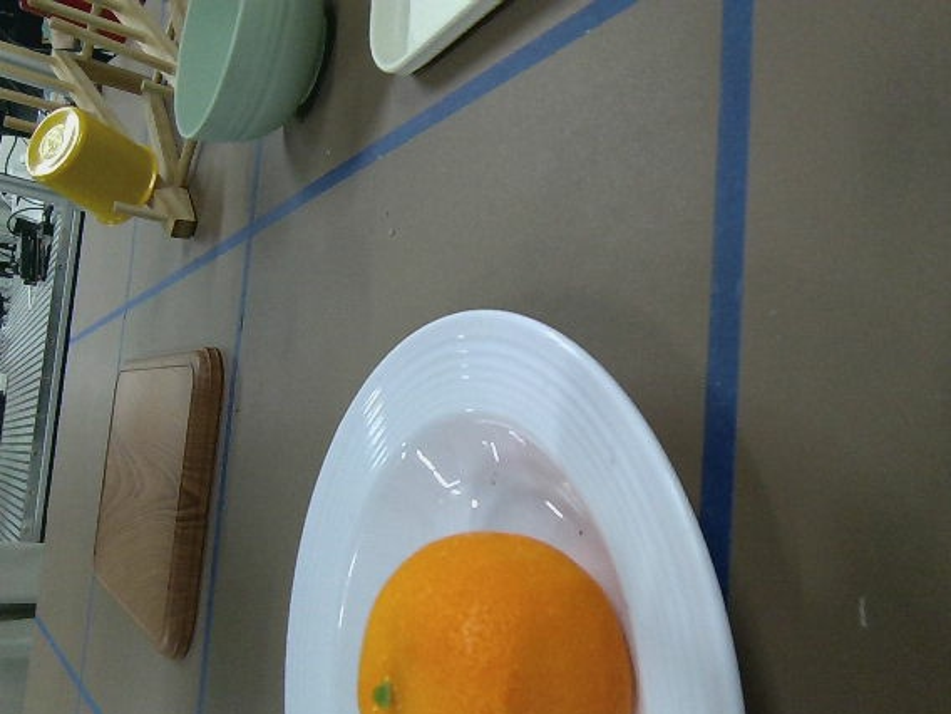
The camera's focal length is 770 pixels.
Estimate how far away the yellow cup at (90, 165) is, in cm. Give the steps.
True size ≈ 6.7 cm
Edges: (70, 200), (113, 128)
Size in the image = √((113 - 70)² + (200 - 128)²) = 84 px
Distance from the camera = focal length · true size / size in the image = 770 · 6.7 / 84 = 61.4 cm
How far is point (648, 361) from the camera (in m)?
0.22
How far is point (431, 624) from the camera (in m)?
0.18
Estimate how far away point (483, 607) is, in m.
0.18
